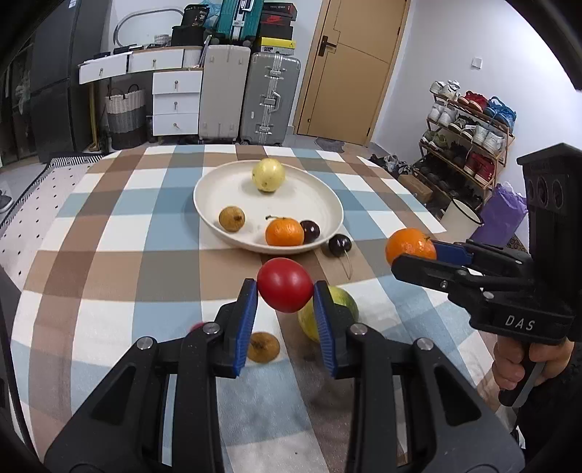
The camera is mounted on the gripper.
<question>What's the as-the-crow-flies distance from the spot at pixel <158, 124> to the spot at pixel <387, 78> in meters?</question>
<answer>2.77 metres</answer>
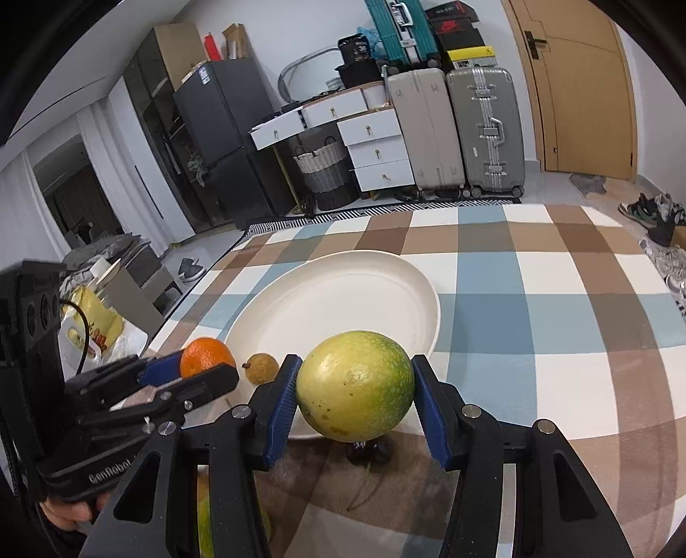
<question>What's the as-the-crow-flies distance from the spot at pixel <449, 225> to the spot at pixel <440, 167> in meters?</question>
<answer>1.43 metres</answer>
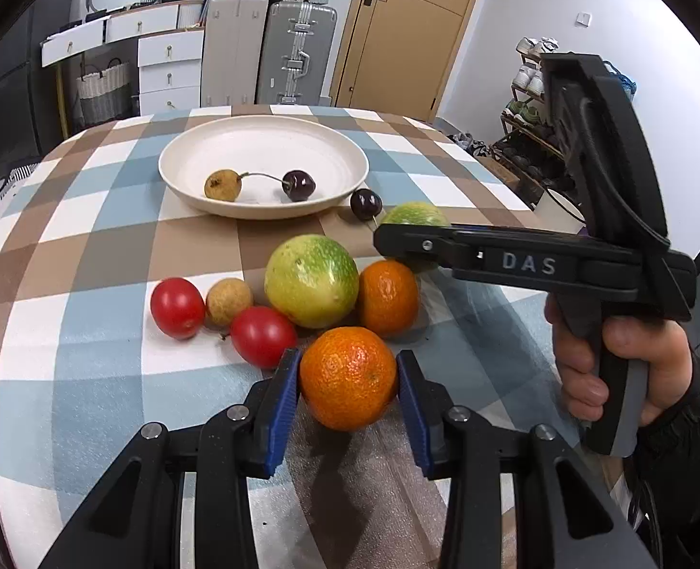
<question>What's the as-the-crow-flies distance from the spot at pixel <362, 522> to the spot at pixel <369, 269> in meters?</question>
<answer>0.14 metres</answer>
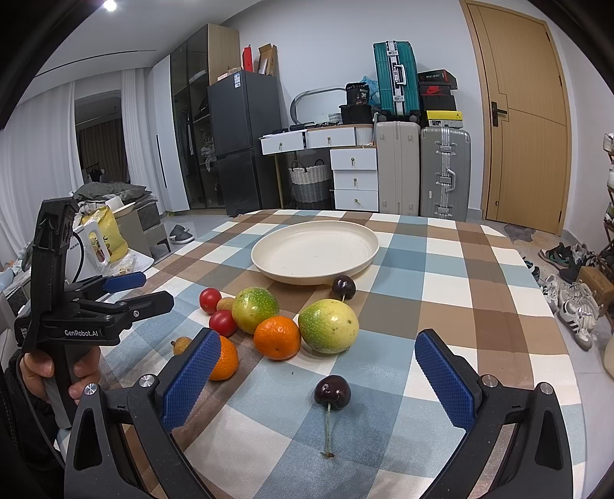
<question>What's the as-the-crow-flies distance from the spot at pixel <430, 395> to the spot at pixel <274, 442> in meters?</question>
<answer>0.14 metres</answer>
